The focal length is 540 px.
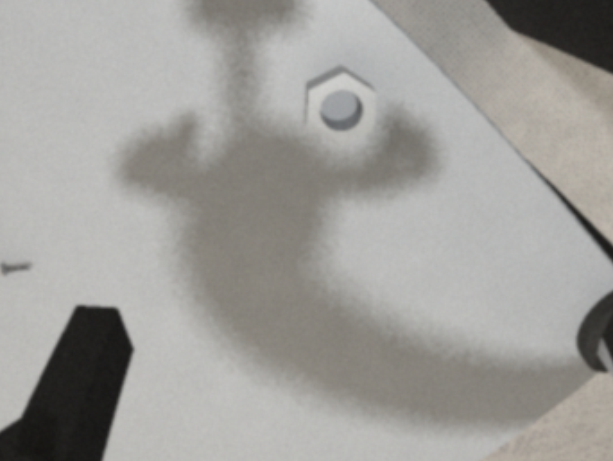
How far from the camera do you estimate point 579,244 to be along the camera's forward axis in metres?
0.375

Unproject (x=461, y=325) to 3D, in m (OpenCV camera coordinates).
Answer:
(0.121, 0.076, 0.405)

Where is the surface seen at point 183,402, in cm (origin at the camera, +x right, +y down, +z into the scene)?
(-10.4, 14.7, 43.4)

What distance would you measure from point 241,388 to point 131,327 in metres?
0.102

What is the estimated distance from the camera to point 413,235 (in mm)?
361

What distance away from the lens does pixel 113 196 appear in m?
0.337

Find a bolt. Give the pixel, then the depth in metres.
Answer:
(13,268), 0.355 metres

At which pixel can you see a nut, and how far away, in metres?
[348, 124], 0.307 metres

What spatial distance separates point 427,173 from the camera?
1.111ft

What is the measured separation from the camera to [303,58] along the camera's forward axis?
29.8cm

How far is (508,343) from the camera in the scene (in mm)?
419

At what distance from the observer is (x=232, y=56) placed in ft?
0.971

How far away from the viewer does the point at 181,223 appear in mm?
348
